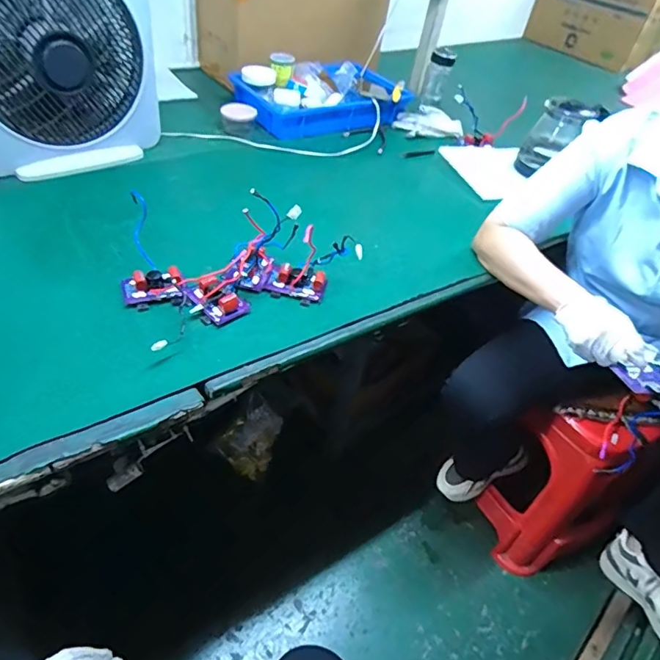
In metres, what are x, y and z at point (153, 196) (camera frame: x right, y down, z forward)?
(-0.367, -0.277, 1.018)

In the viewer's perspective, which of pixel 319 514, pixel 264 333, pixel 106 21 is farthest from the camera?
pixel 319 514

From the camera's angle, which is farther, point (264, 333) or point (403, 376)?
point (403, 376)

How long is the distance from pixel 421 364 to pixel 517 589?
23.60 inches

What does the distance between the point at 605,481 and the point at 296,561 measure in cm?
76.5

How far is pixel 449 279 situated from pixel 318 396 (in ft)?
1.981

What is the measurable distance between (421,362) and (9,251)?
1.023 meters

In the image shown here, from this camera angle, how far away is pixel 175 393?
0.650 m

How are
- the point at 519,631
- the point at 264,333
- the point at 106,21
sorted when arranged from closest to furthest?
the point at 264,333 → the point at 106,21 → the point at 519,631

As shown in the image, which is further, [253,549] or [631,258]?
[253,549]

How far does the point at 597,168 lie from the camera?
33.02 inches

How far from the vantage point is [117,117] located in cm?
109.7

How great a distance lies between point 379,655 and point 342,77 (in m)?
1.530

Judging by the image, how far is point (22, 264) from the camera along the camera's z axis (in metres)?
0.802

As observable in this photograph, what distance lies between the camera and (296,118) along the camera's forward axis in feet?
4.247

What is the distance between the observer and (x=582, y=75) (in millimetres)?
2150

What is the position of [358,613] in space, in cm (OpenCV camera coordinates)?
(6.5, 66.5, 118.2)

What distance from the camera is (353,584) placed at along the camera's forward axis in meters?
1.220

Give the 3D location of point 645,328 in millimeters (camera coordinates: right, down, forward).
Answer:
(582, -3, 965)

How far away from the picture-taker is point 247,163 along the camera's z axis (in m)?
1.143

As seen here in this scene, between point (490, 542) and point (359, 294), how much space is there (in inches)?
34.23

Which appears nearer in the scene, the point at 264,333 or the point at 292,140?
the point at 264,333

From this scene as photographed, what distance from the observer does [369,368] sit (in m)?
1.410
